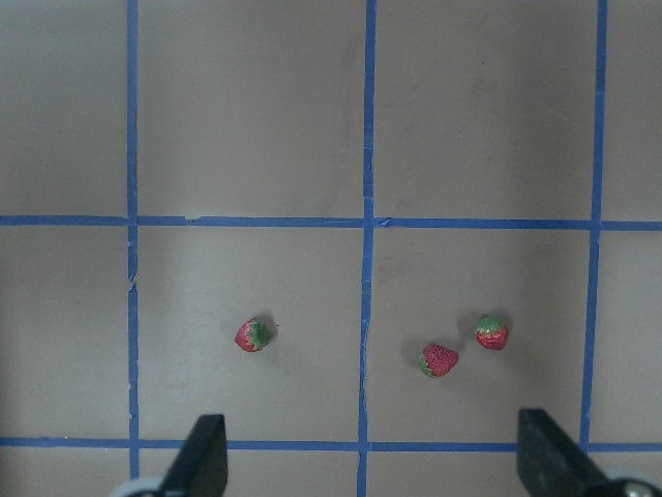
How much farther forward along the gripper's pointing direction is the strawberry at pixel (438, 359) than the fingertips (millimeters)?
311

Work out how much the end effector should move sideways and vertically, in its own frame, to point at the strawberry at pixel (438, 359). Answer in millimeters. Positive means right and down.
[+90, +84]

